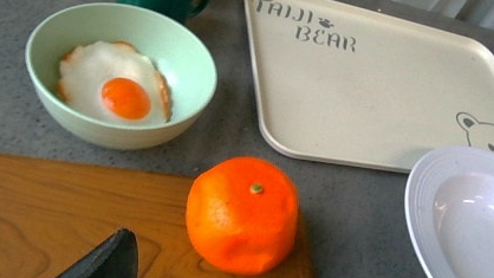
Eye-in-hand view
Question: Say the plate at (364, 88) is blown leftward. Does it drift toward the middle or the edge of the image?
Answer: the middle

Question: Moving the pale green bowl at (158, 37) away from the photo's centre by pushing: which side is the pusher on, right or left?
Answer: right

